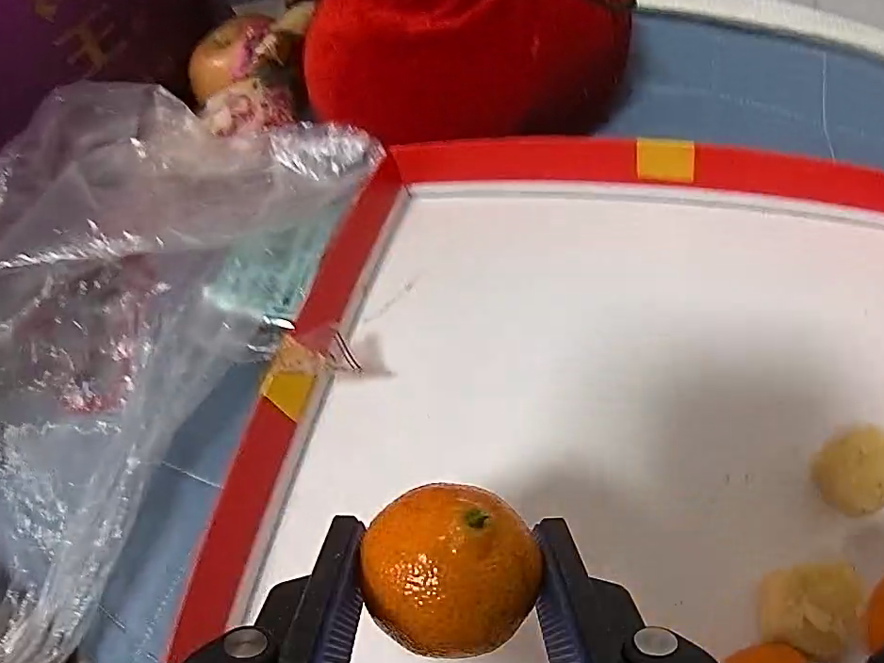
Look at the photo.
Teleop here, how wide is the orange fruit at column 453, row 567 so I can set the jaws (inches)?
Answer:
1.3 in
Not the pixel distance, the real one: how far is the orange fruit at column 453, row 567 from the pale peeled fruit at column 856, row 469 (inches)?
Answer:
4.9 in
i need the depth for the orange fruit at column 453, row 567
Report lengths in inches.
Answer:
3.7 in
